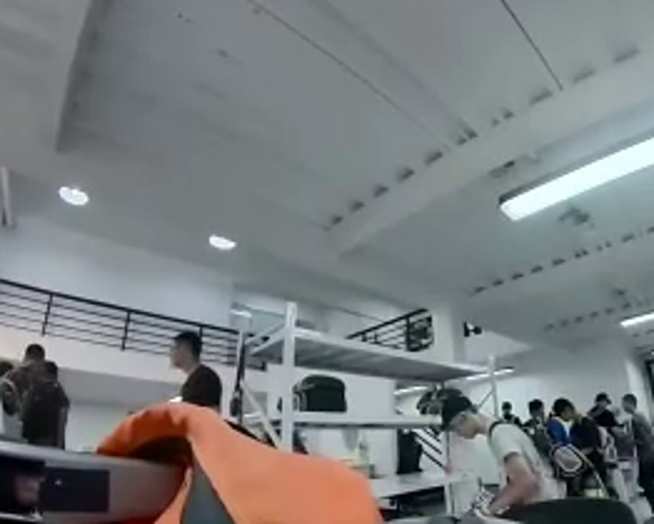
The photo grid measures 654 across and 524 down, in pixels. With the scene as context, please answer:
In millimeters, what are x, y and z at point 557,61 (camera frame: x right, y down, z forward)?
(1030, -1037, 1535)

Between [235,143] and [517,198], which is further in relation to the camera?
[235,143]

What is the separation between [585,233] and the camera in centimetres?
276.8

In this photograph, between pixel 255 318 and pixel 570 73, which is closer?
pixel 570 73

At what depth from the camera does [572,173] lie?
1.676 m

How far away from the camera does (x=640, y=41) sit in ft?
4.239

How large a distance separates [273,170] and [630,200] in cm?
262.1

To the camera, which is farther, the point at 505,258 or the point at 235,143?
the point at 505,258

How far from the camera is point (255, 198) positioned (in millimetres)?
2840

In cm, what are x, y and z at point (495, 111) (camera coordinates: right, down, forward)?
(86.3, -86.1, 189.3)

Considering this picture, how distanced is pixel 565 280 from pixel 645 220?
105.2cm

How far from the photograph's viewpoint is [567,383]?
14.131 ft

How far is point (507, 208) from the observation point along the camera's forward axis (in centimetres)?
203.6

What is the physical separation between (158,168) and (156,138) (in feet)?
0.926

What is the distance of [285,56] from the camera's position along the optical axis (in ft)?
5.919

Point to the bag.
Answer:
(230, 495)

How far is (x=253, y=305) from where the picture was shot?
26.773 ft

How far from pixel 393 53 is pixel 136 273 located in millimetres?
7720
